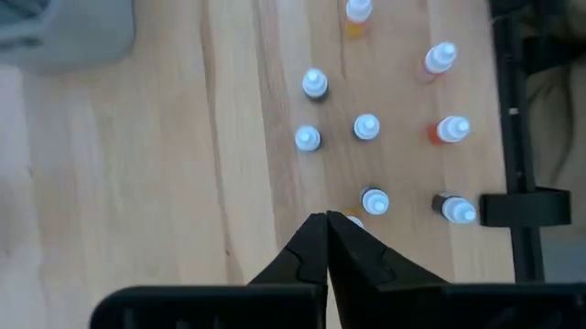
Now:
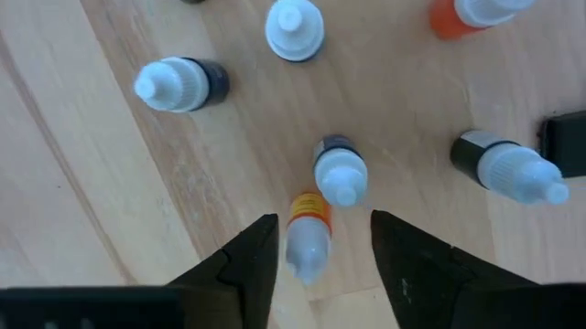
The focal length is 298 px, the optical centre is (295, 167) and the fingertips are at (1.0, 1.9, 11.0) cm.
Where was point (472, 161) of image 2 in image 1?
[440, 205]
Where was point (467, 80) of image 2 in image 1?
[444, 167]
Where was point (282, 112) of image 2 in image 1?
[346, 164]
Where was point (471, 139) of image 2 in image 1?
[442, 195]
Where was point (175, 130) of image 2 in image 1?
[286, 159]
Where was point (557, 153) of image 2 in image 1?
[487, 213]
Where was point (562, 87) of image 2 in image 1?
[490, 180]
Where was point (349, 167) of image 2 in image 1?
[380, 197]
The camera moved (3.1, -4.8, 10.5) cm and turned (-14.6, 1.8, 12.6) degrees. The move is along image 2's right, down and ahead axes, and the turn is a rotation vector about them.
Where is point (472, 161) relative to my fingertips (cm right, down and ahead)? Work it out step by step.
In image 1: (440, 205)
Lens distortion: small
Without the rotation = (440, 205) rotated by (14.6, -1.8, -12.6) degrees = (427, 98)
Disparity in y = 98 - 161 = -63 px
Pixels from centre = 98 - 167 = -69 px
Depth = (focal length × move down - pixels from centre × move ahead) / disparity = (298 × (-4.8) - (-69) × 10.5) / (-63) = (-1430.4 - (-724.5)) / (-63) = -705.9 / (-63) = 11.2 cm
Right of the camera = (x - centre x) × depth / focal length = (472 - 295) × 11.2 / 298 = 6.7 cm
Down from the camera = (y - centre y) × depth / focal length = (161 - 167) × 11.2 / 298 = -0.2 cm
From the fingertips = (right, down, depth) - fingertips = (6.7, -0.2, 11.2) - (1.0, 1.9, 11.0) = (5.7, -2.1, 0.2) cm
Would closing now pinch that exact spot? no
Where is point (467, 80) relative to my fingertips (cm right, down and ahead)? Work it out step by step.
In image 1: (444, 167)
Lens distortion: small
Without the rotation = (444, 167) rotated by (14.6, -1.8, -12.6) degrees = (427, 57)
Disparity in x = 427 - 467 = -40 px
Pixels from centre = 427 - 295 = 132 px
Depth = (focal length × move right - pixels from centre × move ahead) / disparity = (298 × 3.1 - 132 × 10.5) / (-40) = (923.8 - 1386) / (-40) = -462.2 / (-40) = 11.6 cm
Right of the camera = (x - centre x) × depth / focal length = (467 - 295) × 11.6 / 298 = 6.7 cm
Down from the camera = (y - centre y) × depth / focal length = (80 - 167) × 11.6 / 298 = -3.4 cm
From the fingertips = (right, down, depth) - fingertips = (6.7, -3.4, 11.6) - (1.0, 1.9, 11.0) = (5.7, -5.3, 0.6) cm
Would closing now pinch that exact spot? no
